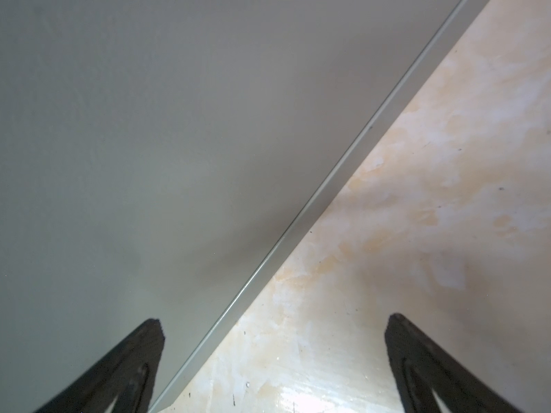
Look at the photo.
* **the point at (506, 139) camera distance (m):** 0.110
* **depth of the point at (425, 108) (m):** 0.133
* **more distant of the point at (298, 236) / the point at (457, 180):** point at (298, 236)
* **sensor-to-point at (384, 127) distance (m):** 0.138
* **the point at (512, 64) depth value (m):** 0.114
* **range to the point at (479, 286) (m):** 0.107
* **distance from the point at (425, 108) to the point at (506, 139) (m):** 0.040
